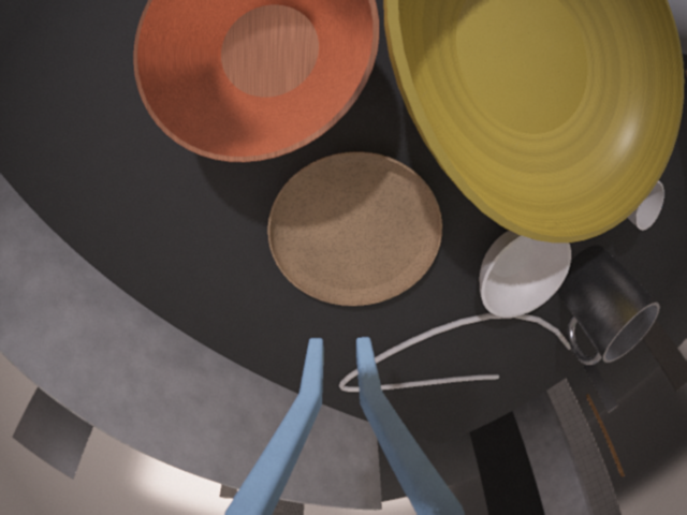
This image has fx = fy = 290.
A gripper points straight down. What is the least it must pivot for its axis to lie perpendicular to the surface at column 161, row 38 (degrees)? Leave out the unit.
66
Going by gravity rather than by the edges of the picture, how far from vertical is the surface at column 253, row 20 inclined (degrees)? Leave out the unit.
90
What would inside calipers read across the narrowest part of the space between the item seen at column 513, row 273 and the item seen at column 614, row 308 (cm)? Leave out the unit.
4
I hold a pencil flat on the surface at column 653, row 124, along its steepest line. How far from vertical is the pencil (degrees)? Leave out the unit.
16
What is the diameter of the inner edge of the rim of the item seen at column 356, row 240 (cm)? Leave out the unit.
13
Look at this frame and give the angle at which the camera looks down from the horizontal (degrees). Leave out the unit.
56
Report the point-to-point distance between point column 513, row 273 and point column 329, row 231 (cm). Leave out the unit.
18
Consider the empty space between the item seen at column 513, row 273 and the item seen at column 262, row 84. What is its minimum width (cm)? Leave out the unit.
15
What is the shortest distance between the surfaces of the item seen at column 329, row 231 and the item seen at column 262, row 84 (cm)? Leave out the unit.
4
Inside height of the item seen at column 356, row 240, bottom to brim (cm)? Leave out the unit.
1
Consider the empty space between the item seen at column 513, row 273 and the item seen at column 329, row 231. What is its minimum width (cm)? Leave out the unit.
4
